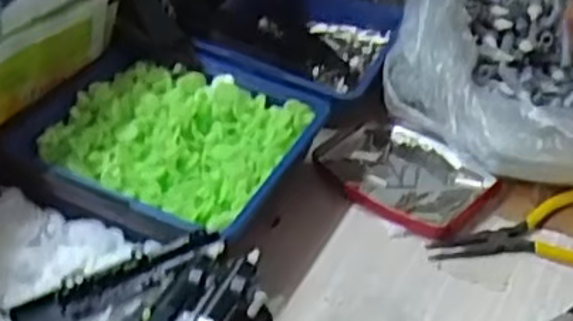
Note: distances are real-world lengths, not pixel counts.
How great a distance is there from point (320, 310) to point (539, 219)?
0.506 feet

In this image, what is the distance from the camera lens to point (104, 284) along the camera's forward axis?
1.466 ft

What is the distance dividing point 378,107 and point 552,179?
148mm

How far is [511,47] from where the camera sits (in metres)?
0.614

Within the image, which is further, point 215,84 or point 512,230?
point 215,84

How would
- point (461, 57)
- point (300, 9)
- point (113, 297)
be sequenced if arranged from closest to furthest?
point (113, 297), point (461, 57), point (300, 9)

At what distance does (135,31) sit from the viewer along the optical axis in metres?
0.592

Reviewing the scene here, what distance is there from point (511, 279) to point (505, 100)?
0.122 meters

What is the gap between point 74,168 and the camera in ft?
1.686

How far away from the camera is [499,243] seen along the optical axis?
0.496 metres

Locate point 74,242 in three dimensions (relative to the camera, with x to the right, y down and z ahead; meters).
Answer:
(-0.124, 0.048, 0.480)

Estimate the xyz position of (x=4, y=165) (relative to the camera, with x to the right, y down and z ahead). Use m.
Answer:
(-0.169, 0.003, 0.500)

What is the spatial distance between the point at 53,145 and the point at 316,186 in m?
0.173

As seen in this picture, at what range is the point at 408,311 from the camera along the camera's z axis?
47.2 cm

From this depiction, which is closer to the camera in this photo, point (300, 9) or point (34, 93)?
point (34, 93)

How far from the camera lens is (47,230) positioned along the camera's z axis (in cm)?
48.8

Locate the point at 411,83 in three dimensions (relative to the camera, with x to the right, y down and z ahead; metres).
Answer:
(0.089, -0.055, 0.572)

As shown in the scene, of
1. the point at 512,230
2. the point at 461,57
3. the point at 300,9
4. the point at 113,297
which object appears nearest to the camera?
the point at 113,297

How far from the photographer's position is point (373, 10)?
66.6 centimetres

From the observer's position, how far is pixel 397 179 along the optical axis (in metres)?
0.559

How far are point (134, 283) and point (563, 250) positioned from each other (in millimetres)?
258

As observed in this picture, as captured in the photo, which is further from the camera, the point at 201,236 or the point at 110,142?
the point at 110,142

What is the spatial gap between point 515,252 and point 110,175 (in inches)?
10.20
